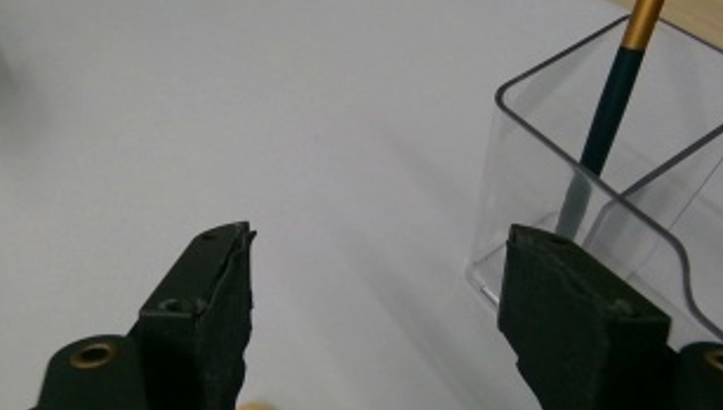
The spot at pixel [31, 156] sits deeper in the scene than the spot at pixel [335, 281], by 6.6 cm.
The depth gap between the spot at pixel [368, 345] and the farther spot at pixel [243, 170] is 6.2 cm.
From the spot at pixel [660, 140] to the spot at pixel [217, 274] it is 18.2 cm.
The distance from the camera to the spot at pixel [382, 293] is 22.2 cm.
In this image, the depth of the spot at pixel [660, 140] is roughly 19.8 cm.
From the viewpoint of this photo, the spot at pixel [217, 274] is 7.9 cm away.
